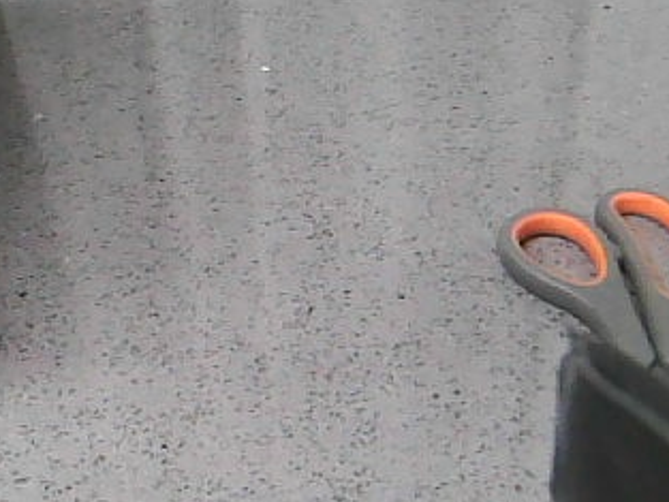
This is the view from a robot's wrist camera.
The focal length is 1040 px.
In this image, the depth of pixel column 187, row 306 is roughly 15.7 inches.
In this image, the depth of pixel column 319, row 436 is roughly 13.9 inches.
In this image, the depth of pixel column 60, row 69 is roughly 21.1 inches.
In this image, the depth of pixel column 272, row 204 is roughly 17.7 inches.
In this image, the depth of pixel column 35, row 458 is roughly 13.6 inches.
